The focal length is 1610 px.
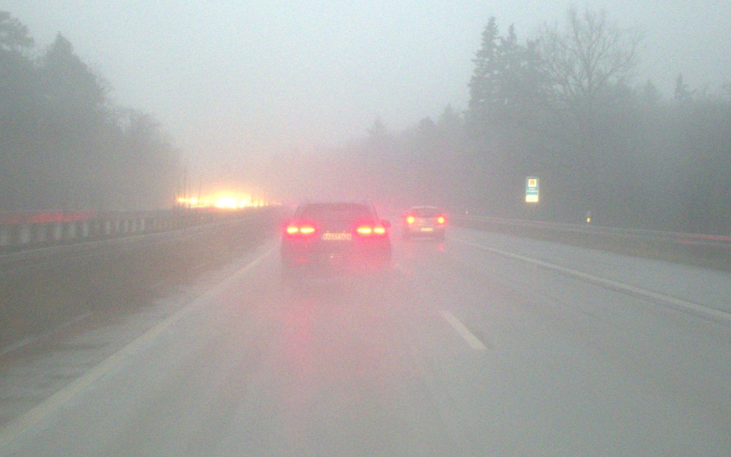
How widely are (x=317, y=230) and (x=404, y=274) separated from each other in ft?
5.12

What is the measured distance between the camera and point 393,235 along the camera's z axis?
25.7 metres

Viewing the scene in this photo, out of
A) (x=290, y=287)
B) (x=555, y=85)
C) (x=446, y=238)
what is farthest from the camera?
(x=555, y=85)

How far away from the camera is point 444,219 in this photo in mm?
64567

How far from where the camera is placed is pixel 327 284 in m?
25.7

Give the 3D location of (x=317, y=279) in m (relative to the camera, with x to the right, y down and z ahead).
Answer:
(-0.76, 0.81, 25.67)

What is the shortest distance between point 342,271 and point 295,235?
94 centimetres

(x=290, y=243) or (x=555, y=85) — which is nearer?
(x=290, y=243)

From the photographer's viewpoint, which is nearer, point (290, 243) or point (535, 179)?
point (290, 243)

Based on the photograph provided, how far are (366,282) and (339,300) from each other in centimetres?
52

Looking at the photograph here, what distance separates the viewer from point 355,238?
25.7 m

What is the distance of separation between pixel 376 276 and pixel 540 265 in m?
54.5

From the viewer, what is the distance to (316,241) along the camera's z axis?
25602 mm

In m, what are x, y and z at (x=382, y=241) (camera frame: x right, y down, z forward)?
(0.27, 0.20, 25.67)

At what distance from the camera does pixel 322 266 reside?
25644 millimetres

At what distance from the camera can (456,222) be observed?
212 ft

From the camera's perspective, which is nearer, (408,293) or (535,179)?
(408,293)

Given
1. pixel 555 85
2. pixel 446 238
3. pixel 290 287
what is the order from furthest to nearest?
pixel 555 85 > pixel 446 238 > pixel 290 287

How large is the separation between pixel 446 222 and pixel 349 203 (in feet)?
128

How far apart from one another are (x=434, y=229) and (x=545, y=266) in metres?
16.2

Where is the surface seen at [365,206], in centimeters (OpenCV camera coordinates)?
(-1, -35, 2576)

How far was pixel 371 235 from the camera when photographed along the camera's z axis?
84.6 ft

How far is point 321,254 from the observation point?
84.3ft
